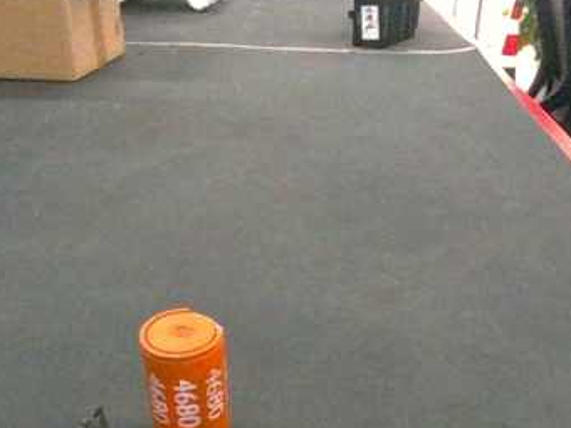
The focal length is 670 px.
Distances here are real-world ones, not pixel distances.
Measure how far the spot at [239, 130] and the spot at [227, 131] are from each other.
roughly 0.7 inches
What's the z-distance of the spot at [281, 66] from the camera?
I'd estimate 53.9 inches.
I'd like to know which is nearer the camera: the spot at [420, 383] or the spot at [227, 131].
The spot at [420, 383] is closest.
